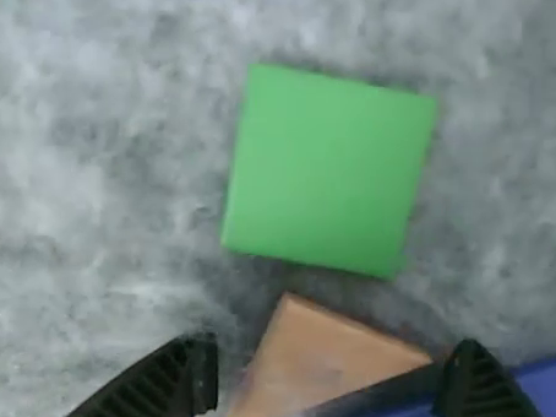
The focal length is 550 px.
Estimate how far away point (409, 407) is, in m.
0.12
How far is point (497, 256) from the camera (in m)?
0.12
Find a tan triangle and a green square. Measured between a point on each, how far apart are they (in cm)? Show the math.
Tan triangle: at (315, 359), depth ≈ 11.7 cm
Green square: at (330, 169), depth ≈ 10.6 cm
Difference across the image ≈ 3.9 cm
Depth difference = 11.7 - 10.6 = 1.1 cm
Total distance = sqrt(difference across the image^2 + depth difference^2) = sqrt(3.9^2 + 1.1^2) = 4.1 cm
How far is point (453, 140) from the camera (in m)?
0.12
